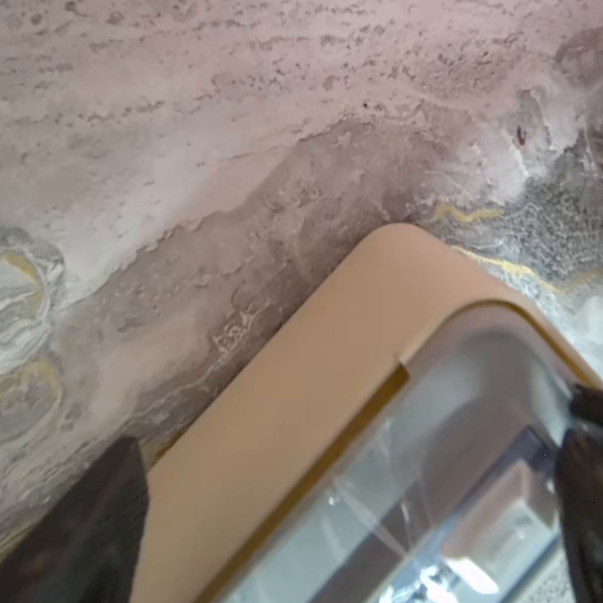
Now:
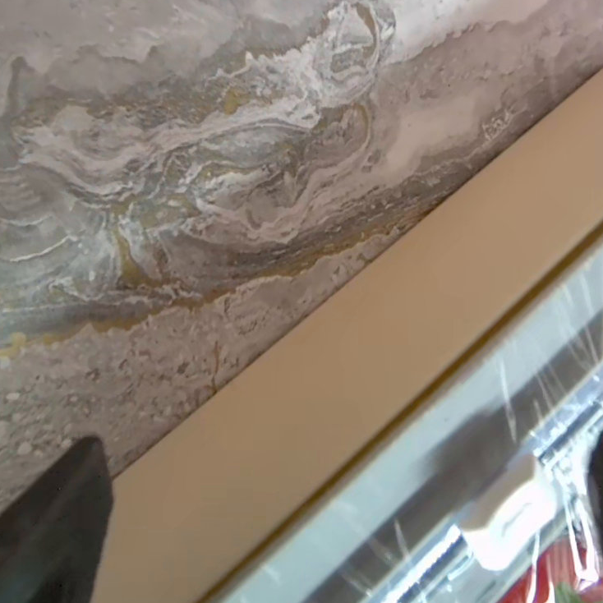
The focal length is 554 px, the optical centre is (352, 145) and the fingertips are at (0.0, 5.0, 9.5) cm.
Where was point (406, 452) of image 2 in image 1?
out of view
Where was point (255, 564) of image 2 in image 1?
out of view
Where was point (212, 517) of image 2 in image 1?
out of view
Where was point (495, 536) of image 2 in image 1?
out of view
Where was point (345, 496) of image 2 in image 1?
out of view
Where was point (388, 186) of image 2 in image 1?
[100, 437]
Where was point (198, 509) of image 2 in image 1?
out of view
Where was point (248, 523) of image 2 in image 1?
out of view
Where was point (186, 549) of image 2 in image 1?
out of view
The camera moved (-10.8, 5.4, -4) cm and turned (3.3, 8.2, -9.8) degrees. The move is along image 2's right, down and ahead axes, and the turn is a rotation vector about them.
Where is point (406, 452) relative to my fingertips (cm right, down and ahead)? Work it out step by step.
Same point in image 1: out of view, so can't triangulate
Depth by eye ≈ 10.7 cm
Right of the camera ≈ 1.1 cm
Down from the camera ≈ 5.6 cm
From the fingertips = (right, down, depth) - fingertips = (1.1, 5.6, 10.7) - (0.0, 5.0, 9.5) = (1.1, 0.6, 1.2) cm
Would the fingertips close on that exact spot? maybe
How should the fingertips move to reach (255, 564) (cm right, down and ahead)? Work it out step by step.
Same point in image 1: out of view, so can't triangulate
Depth by eye ≈ 10.1 cm
Right of the camera ≈ -1.8 cm
Down from the camera ≈ 7.2 cm
From the fingertips = (right, down, depth) - fingertips = (-1.8, 7.2, 10.1) - (0.0, 5.0, 9.5) = (-1.8, 2.2, 0.6) cm
Would the fingertips close on that exact spot? no
